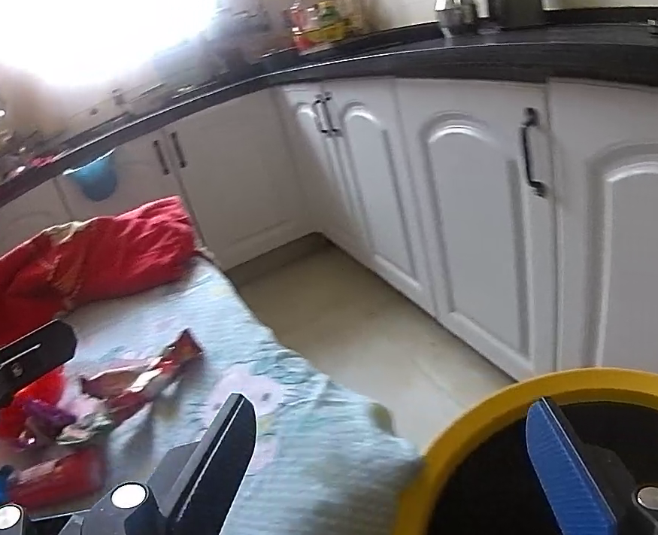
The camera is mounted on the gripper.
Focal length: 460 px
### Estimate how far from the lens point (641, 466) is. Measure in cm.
29.7 cm

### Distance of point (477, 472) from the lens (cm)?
31.6 cm

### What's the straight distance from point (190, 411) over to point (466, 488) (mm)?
224 mm

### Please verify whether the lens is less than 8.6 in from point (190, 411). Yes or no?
No

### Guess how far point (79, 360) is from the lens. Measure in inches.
18.2 in

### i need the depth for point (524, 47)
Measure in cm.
48.2 cm

